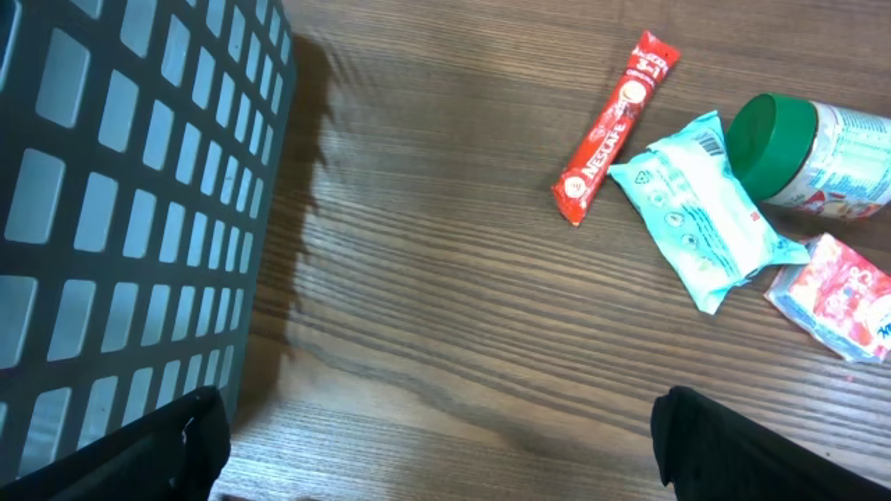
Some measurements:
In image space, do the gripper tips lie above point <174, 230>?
No.
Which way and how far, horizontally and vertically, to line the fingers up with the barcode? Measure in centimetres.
Shift 17.5 centimeters right and 0.7 centimeters up.
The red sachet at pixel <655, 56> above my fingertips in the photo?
Yes.
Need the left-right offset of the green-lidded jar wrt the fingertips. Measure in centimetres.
Probably 21.6 centimeters right.
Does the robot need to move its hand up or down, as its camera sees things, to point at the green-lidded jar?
Camera frame says up.
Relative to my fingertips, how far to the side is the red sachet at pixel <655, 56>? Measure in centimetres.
Looks like 15.5 centimeters right.
